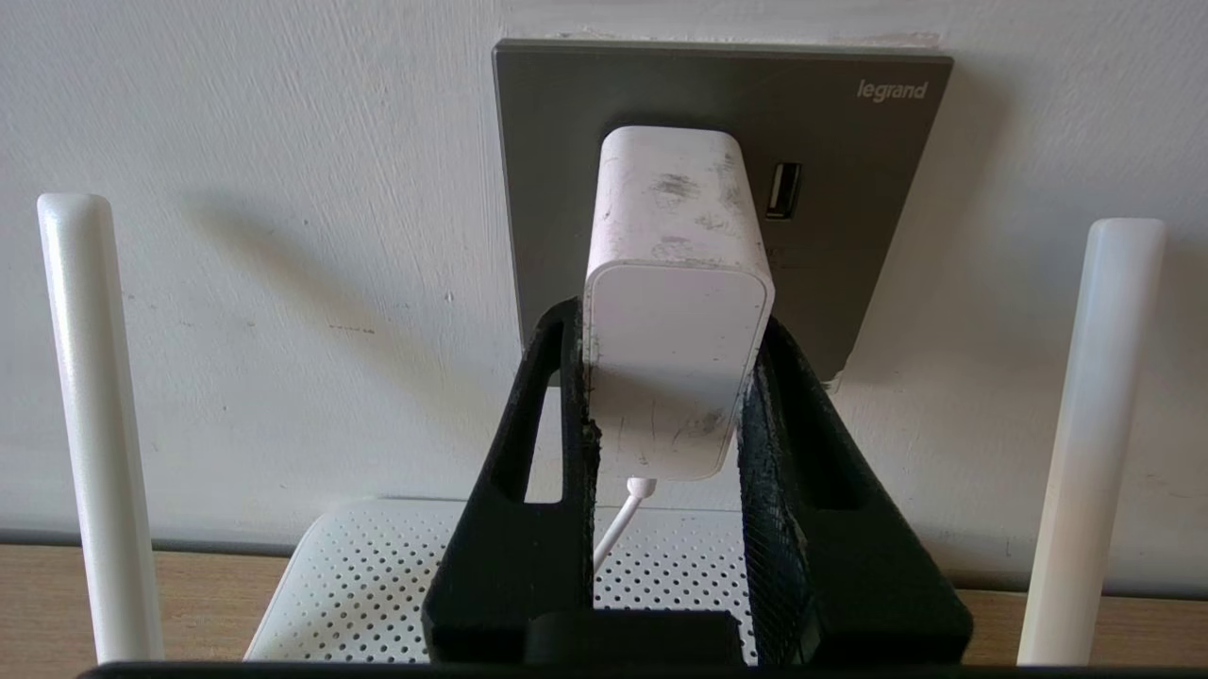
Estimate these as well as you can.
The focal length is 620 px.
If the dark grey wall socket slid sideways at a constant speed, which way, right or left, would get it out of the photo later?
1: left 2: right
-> 1
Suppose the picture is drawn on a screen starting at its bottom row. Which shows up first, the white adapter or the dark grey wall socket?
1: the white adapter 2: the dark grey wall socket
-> 1
